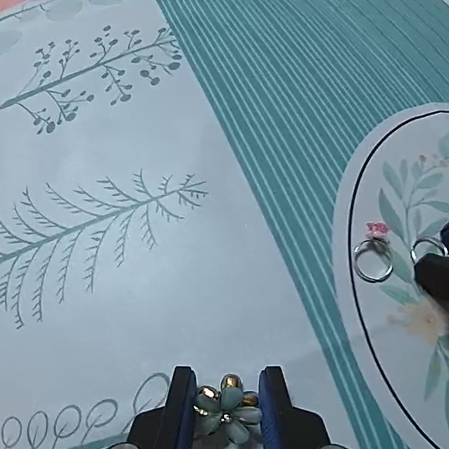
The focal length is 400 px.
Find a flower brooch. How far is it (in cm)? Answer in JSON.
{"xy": [231, 408], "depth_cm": 12.5}
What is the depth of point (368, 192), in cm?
15.9
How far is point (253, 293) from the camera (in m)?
0.144
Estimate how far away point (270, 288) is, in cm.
14.5
